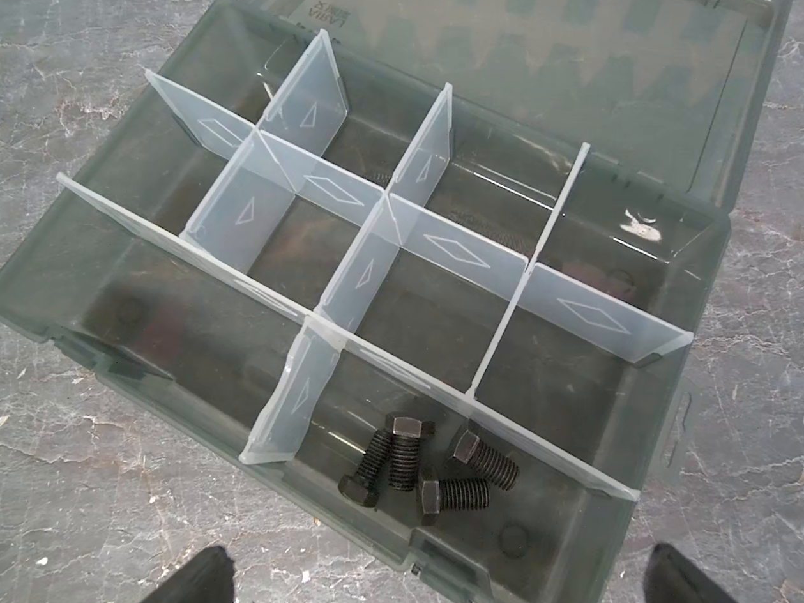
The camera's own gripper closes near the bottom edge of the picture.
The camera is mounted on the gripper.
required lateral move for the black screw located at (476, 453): right
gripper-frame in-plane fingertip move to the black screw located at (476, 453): 2cm to the right and 5cm down
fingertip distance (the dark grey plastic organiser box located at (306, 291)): 18cm
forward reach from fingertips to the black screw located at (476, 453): 9cm
